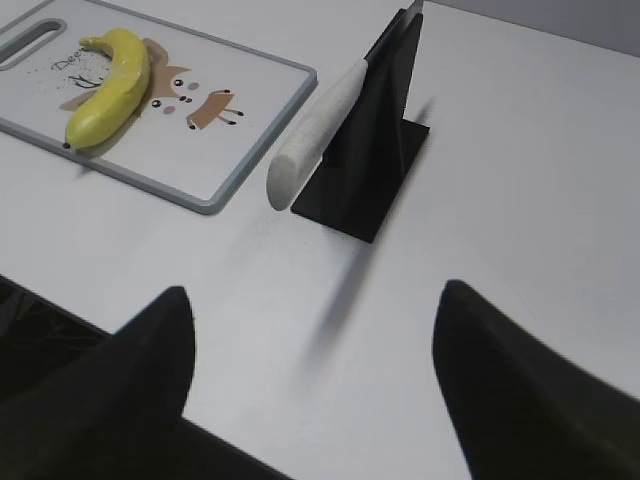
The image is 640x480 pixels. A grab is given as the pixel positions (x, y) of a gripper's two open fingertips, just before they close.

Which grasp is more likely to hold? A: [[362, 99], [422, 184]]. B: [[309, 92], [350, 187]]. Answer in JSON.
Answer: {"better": "B", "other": "finger_hits_object"}

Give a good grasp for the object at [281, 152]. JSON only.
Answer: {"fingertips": [[312, 89], [362, 171]]}

